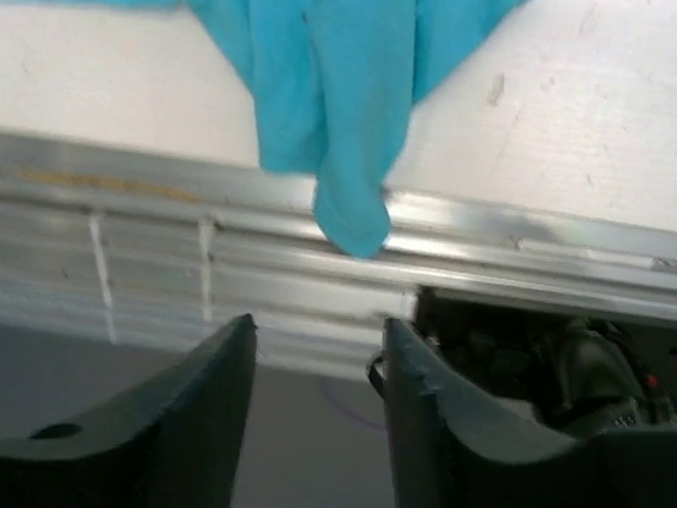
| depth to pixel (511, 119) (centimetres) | 27.5 |
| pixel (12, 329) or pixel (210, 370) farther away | pixel (12, 329) |
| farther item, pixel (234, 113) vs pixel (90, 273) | pixel (90, 273) |
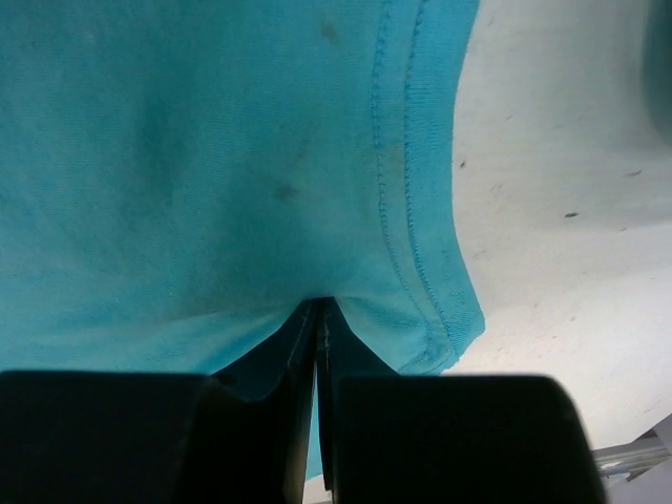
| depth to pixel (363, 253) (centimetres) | 13.3 |
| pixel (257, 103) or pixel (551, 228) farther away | pixel (551, 228) |
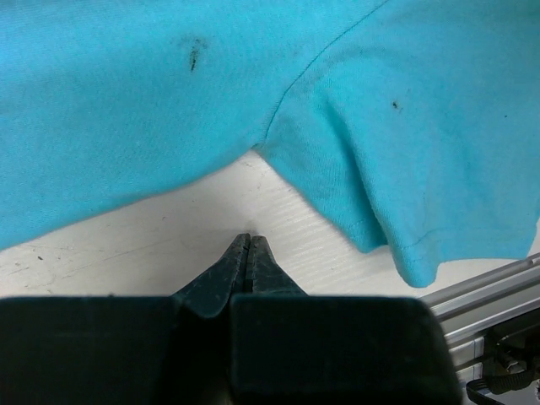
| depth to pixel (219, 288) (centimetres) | 8.6 |
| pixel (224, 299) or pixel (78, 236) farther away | pixel (78, 236) |
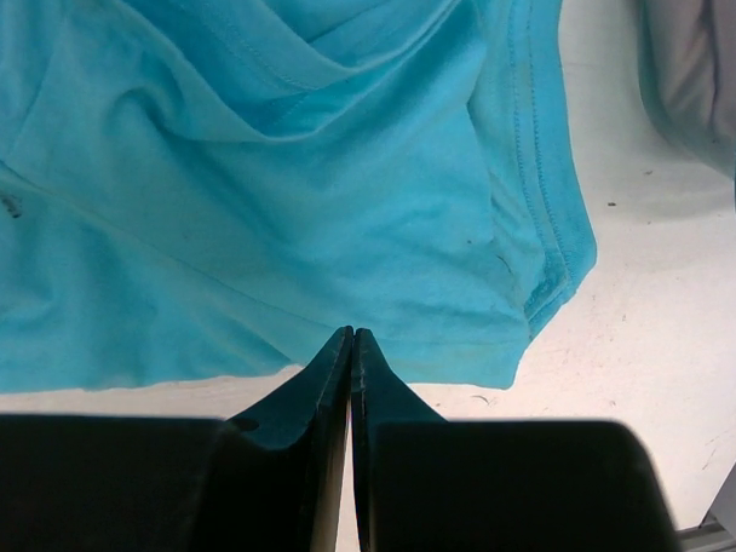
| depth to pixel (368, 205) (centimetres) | 17.8 |
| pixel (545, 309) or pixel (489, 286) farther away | pixel (545, 309) |
